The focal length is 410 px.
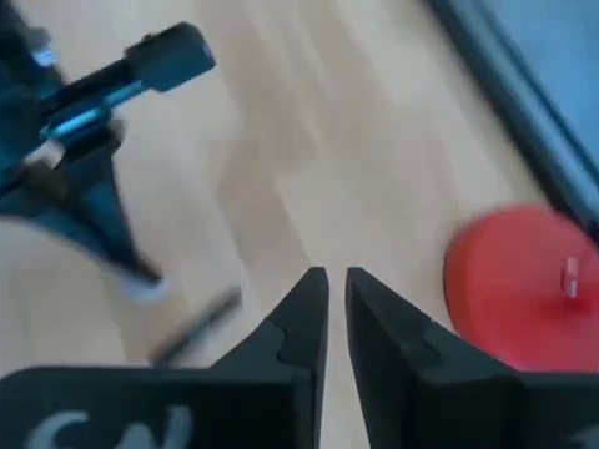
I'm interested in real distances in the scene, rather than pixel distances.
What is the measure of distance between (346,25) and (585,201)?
0.28 metres

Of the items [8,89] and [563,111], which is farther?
[563,111]

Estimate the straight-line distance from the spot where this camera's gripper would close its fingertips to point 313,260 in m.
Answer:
0.20

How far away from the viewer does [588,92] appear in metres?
1.68

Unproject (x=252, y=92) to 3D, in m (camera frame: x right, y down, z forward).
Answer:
(-0.040, -0.114, 0.349)

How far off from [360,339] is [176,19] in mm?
360

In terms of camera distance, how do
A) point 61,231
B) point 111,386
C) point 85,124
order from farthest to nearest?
1. point 61,231
2. point 85,124
3. point 111,386

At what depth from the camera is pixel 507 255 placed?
31.7 cm

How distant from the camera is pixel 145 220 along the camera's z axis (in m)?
0.29

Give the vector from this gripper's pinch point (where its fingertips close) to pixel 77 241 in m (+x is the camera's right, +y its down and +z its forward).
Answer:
(-0.125, -0.010, 0.098)

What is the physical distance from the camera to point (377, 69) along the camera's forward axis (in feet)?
1.28

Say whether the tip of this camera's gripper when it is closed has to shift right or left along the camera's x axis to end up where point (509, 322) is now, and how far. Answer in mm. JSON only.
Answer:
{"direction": "right", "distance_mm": 146}

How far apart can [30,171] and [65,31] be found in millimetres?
208

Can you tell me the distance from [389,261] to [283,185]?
0.344 feet

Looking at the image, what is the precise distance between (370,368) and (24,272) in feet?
0.87

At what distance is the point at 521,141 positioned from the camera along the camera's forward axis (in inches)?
15.42

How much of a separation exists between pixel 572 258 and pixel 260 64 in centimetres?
31.2

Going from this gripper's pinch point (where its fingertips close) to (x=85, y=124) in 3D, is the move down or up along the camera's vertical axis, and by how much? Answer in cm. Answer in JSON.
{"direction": "up", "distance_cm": 6.3}

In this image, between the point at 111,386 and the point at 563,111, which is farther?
the point at 563,111

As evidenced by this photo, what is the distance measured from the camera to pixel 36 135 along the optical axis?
0.17 metres

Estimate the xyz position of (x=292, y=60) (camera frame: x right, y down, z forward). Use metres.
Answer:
(-0.006, -0.151, 0.371)

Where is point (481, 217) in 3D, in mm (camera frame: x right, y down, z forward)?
(152, -6, 336)

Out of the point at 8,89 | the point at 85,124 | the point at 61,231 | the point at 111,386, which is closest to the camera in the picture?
the point at 111,386

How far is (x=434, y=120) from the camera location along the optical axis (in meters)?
0.38

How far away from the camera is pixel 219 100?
33.9 centimetres

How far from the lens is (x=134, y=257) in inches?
8.94

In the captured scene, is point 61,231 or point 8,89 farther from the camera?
point 61,231
